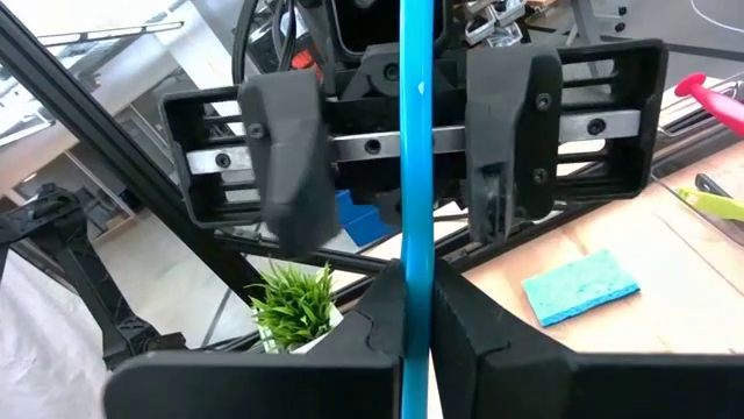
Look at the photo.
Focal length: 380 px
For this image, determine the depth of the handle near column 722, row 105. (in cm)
About 37.6 cm.

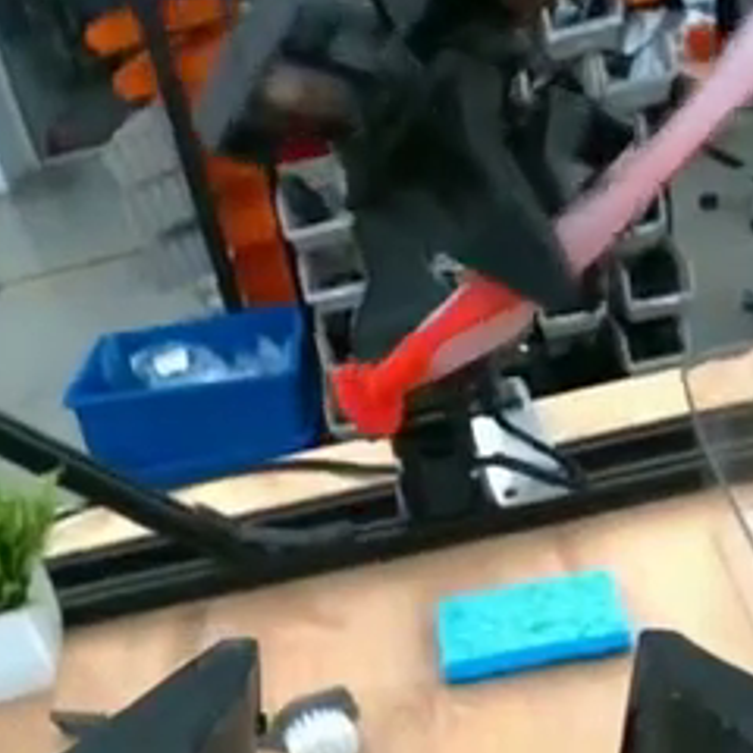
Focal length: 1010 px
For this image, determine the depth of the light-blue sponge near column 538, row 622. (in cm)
About 57.5 cm.

